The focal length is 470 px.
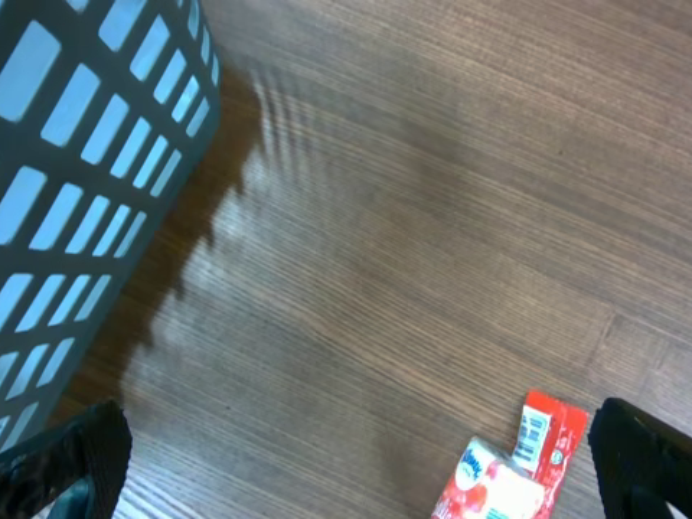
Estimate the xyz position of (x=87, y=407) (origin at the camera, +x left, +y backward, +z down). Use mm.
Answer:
(156, -286, 89)

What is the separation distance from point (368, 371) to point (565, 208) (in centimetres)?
15.7

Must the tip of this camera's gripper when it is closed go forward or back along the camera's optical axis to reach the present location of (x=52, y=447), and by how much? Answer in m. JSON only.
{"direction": "back", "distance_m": 0.020}

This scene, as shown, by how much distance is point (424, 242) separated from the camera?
0.939ft

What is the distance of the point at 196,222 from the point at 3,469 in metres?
0.238

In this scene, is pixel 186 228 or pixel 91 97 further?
pixel 186 228

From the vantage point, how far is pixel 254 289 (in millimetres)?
288

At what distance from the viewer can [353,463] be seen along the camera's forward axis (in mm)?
274

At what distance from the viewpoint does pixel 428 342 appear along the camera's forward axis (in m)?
0.280

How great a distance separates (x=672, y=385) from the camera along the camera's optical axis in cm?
27.0

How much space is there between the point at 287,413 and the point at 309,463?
0.032 meters

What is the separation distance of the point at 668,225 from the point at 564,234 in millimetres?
65

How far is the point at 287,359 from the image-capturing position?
283 mm

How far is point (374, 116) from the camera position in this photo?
296mm

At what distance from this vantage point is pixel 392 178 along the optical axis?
292 mm

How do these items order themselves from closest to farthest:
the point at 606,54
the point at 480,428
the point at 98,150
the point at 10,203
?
the point at 10,203, the point at 98,150, the point at 480,428, the point at 606,54

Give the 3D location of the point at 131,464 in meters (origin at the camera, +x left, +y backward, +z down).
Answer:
(0.127, -0.281, 0.122)

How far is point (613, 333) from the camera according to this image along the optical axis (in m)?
0.275

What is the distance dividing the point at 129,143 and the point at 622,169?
0.277m

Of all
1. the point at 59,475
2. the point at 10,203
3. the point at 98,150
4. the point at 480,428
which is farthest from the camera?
the point at 480,428

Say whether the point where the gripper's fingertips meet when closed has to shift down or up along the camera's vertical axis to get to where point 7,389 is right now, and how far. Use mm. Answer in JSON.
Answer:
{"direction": "down", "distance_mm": 22}

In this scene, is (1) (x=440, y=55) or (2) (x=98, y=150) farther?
(1) (x=440, y=55)

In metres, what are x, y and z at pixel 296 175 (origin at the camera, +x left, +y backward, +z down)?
(0.031, -0.295, -0.053)

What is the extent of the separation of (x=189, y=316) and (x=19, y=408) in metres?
0.094

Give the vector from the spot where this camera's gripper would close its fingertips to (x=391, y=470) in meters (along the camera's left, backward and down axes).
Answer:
(-0.024, -0.178, 0.090)

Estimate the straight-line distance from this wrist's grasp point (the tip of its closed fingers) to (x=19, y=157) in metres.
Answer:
0.126

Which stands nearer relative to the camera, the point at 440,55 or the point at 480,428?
the point at 480,428
